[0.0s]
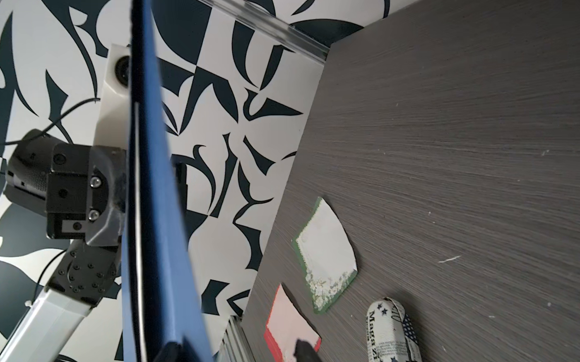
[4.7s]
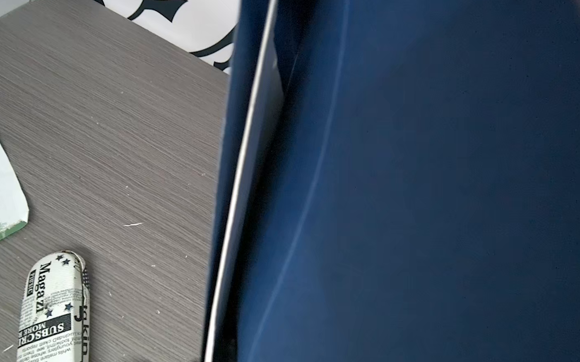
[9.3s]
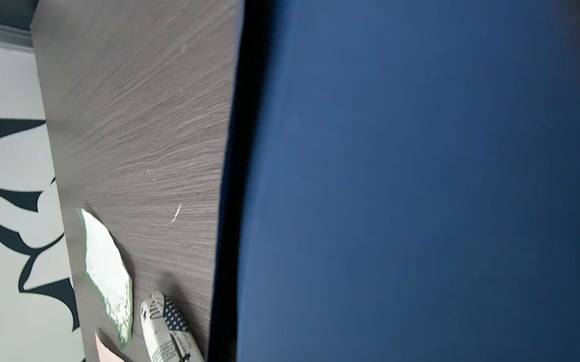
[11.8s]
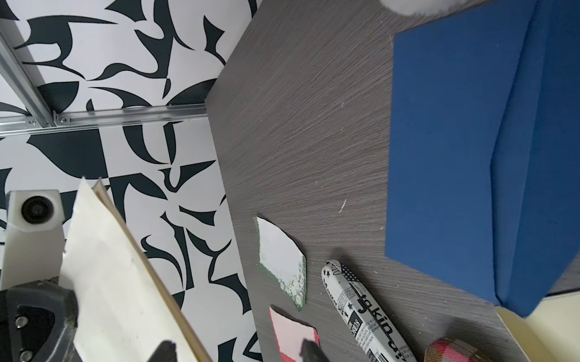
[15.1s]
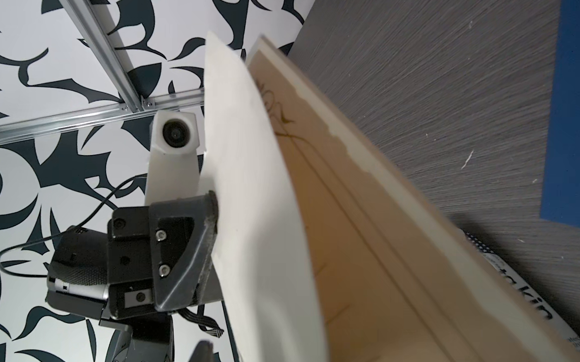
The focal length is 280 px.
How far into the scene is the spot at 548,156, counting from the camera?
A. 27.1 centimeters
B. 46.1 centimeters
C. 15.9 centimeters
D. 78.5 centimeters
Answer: A. 27.1 centimeters
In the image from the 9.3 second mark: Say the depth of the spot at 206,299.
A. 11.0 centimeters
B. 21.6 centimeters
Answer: B. 21.6 centimeters
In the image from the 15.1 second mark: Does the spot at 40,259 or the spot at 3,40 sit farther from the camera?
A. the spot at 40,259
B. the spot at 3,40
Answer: A. the spot at 40,259
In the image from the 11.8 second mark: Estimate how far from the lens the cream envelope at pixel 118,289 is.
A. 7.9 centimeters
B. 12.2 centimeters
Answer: B. 12.2 centimeters
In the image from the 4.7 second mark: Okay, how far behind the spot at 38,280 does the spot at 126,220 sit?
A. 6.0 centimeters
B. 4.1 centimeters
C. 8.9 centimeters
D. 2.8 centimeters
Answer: C. 8.9 centimeters
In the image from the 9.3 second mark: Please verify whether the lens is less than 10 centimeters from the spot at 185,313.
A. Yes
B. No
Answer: B. No
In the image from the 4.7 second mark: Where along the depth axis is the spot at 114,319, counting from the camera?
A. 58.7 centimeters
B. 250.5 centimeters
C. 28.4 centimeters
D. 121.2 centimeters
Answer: C. 28.4 centimeters
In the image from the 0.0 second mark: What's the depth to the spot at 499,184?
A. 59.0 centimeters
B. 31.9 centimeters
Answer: B. 31.9 centimeters
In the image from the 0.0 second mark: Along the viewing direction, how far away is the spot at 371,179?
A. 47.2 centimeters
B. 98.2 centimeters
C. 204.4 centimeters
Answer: A. 47.2 centimeters
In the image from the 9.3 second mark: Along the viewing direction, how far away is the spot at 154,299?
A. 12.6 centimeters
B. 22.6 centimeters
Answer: B. 22.6 centimeters
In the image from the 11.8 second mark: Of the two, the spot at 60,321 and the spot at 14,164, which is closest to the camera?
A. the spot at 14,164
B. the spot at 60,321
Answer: B. the spot at 60,321
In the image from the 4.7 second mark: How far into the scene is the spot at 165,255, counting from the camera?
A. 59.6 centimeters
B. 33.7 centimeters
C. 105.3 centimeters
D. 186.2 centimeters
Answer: B. 33.7 centimeters
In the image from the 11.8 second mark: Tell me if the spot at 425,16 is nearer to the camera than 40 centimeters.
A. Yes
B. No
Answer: A. Yes
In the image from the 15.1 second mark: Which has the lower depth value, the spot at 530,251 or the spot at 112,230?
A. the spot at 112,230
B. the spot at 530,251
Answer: A. the spot at 112,230
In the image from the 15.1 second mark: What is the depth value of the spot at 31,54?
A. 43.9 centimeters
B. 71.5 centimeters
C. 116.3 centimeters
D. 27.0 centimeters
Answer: A. 43.9 centimeters
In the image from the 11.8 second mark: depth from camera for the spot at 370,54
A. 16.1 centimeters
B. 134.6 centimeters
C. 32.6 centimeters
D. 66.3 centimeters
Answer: C. 32.6 centimeters
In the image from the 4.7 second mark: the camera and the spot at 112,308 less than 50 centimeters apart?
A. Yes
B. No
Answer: A. Yes
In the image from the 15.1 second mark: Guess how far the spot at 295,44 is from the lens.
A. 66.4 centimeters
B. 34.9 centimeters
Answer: A. 66.4 centimeters
